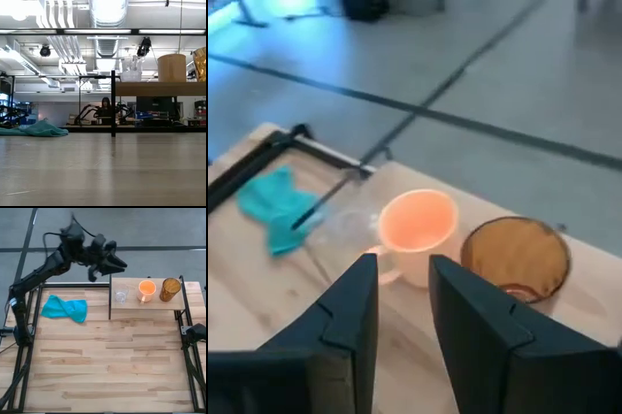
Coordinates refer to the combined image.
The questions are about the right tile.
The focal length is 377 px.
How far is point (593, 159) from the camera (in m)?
1.789
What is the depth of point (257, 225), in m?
0.831
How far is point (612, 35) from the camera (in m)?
2.413
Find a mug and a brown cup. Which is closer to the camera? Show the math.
Mug: pixel (415, 224), depth ≈ 43.3 cm
Brown cup: pixel (515, 259), depth ≈ 34.3 cm
Depths: 34.3 < 43.3
Answer: brown cup
